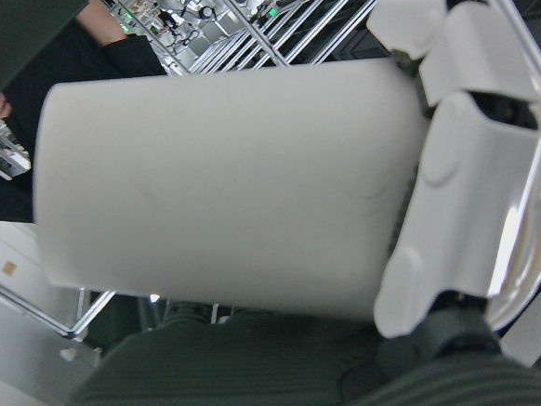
Estimate the distance from the camera to the spot at (96, 379). Reply in plain English.
=> I'd estimate 82 mm.
how far away is the spot at (223, 94) from the camera in this shot
Reply in plain English.
=> Around 98 mm.
Depth reading at the spot at (225, 351)? Reply in plain English.
=> It's 87 mm away.
Do you think the spot at (113, 259) or the spot at (225, 384) is closer to the camera? Reply in plain English.
=> Looks like the spot at (225, 384).
the spot at (186, 275) further than 63 mm from cam
=> yep
Camera distance of the spot at (205, 266)? Reply in plain English.
=> It's 101 mm away.
What distance is there between the spot at (225, 384) and the spot at (113, 259)? Reply in plain English.
=> Around 46 mm, point to point.
